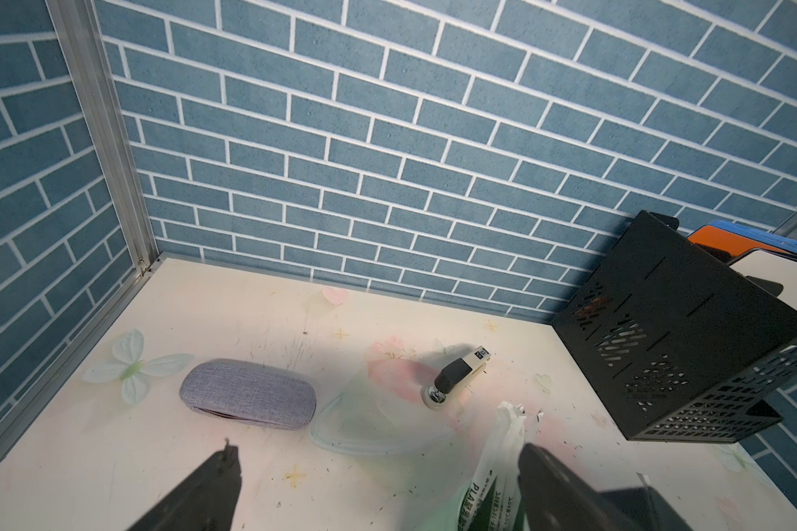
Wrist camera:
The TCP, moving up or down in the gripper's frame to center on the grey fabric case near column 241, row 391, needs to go 18 centimeters down.
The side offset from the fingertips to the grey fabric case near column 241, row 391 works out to 17 centimeters to the left.
